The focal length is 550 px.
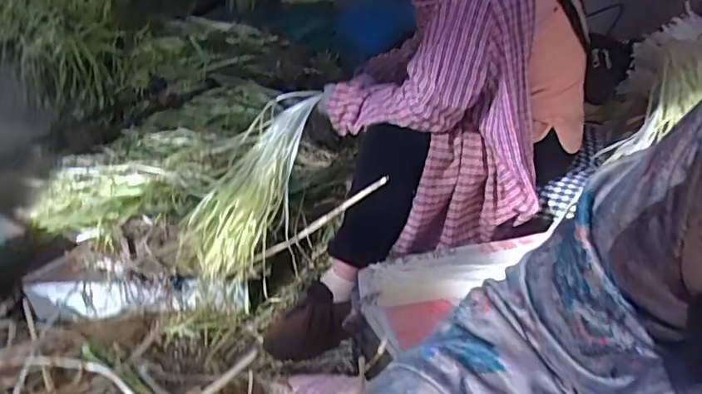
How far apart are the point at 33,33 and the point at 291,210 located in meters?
1.104

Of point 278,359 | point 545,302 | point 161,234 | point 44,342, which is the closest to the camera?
point 545,302

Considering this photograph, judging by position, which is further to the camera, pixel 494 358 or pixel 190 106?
pixel 190 106

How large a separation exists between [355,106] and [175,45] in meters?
1.096

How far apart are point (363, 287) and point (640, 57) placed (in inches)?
35.00

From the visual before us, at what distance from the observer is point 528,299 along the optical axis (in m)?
0.331

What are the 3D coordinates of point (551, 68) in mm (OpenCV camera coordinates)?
(383, -245, 1059)

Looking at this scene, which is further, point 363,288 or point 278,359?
point 278,359

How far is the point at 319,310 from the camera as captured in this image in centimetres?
117.0

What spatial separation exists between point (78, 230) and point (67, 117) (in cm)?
77.9

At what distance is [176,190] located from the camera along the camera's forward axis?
139.3 centimetres

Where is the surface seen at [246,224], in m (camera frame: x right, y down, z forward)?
(-0.230, 0.060, 1.223)

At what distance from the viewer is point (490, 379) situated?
1.051 feet

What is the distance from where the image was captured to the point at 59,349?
48.2 centimetres

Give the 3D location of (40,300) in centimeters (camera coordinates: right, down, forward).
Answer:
(-68.0, 22.7, 121.3)

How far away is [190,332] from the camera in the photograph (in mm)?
1203

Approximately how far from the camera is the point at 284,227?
1351 millimetres

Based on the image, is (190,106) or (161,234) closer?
(161,234)

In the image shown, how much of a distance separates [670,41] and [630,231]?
1.215m

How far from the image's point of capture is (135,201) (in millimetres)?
1375

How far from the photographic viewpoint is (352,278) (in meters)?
1.152

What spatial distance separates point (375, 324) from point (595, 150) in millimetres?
655

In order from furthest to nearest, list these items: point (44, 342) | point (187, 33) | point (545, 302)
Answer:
1. point (187, 33)
2. point (44, 342)
3. point (545, 302)
